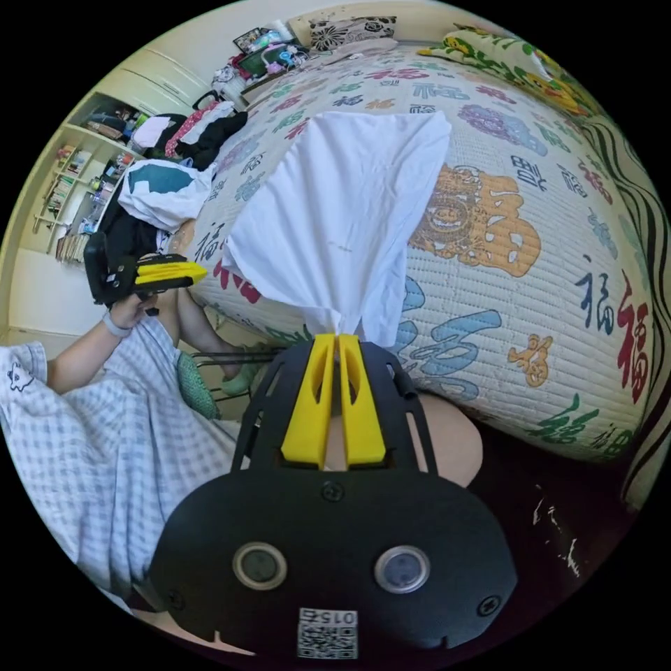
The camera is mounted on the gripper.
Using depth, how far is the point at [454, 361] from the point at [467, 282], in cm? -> 7.7cm
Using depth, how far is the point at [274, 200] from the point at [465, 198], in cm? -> 24.3cm
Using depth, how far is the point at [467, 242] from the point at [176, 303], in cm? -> 58.8cm
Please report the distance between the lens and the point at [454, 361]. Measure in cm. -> 16.8cm
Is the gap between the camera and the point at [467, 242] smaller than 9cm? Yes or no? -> no
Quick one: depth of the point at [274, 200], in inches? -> 8.6in
